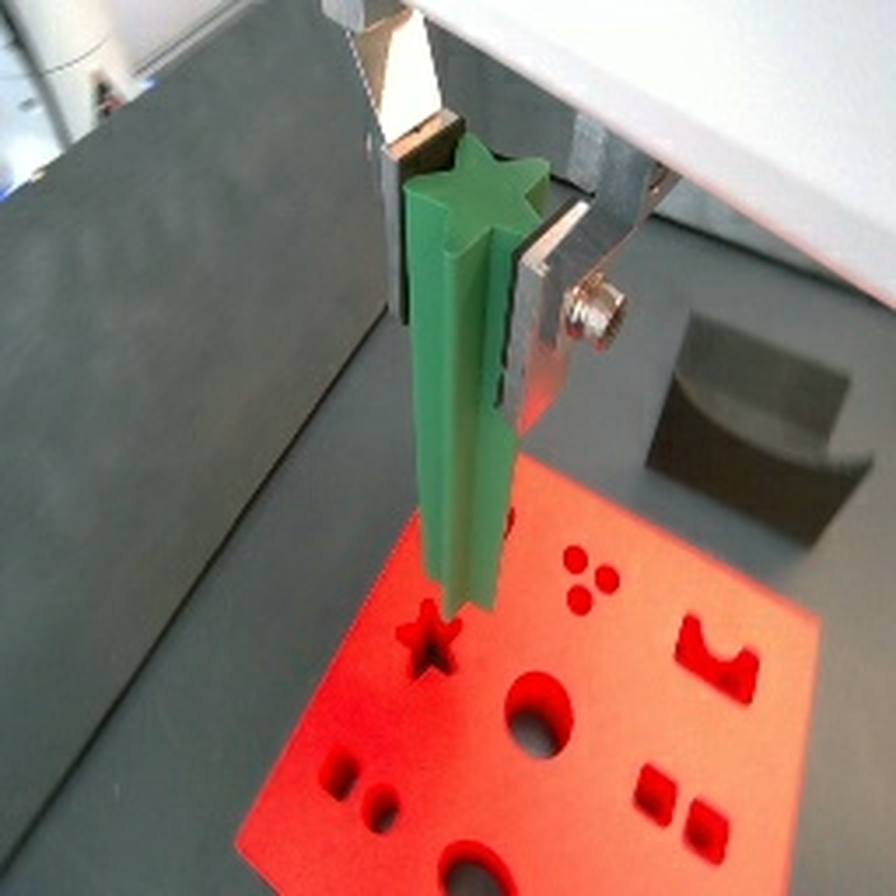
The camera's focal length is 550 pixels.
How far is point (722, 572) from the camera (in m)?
0.32
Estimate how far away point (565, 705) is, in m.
0.30
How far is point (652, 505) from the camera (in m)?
0.40
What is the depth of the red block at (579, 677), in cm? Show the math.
Actual span ≈ 26.3 cm
Endpoints: (327, 677), (813, 677)
Apparent span = 813 − 327 = 486 px
Distance = focal length × actual span / apparent span = 550 × 26.3 / 486 = 29.8 cm
